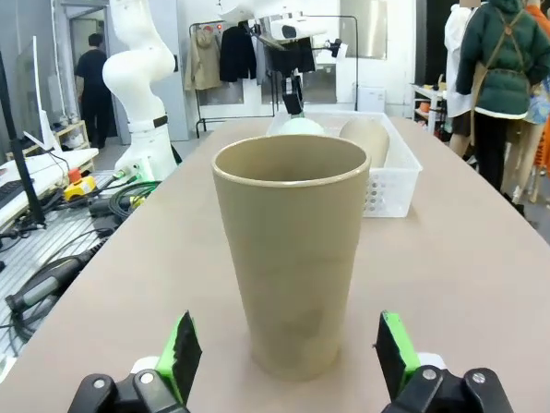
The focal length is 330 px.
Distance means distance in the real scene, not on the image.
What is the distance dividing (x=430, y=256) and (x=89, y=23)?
550.0 centimetres

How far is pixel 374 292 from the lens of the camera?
0.301 metres

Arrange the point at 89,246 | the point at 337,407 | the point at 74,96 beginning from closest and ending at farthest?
the point at 337,407
the point at 89,246
the point at 74,96

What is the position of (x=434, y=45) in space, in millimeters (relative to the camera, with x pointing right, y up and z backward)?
(1989, 2043, -3560)

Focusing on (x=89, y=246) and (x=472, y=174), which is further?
(x=89, y=246)

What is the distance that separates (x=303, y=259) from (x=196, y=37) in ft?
13.445

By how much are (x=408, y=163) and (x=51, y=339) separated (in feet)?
1.547

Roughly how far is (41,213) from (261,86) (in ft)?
12.457

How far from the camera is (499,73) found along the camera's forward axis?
1408 mm

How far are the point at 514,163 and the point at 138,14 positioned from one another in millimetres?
2272

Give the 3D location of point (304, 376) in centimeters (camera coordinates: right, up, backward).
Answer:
(2.1, -12.1, -21.9)

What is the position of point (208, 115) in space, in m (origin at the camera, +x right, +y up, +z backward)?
(-0.890, 1.204, -4.294)

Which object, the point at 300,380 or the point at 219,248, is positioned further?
the point at 219,248

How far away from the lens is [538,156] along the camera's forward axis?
6.805 feet

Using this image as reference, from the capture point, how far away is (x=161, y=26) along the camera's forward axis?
11.230 feet

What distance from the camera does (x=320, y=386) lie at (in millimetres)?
215

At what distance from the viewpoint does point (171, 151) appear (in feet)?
3.106

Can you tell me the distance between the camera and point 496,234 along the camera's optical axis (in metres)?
0.370

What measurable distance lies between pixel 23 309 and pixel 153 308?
1.154 feet

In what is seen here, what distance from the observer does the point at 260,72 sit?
3.953 m

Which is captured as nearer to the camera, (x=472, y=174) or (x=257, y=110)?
(x=472, y=174)

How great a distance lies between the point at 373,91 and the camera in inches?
149.97

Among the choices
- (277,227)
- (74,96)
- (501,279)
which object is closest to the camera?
(277,227)
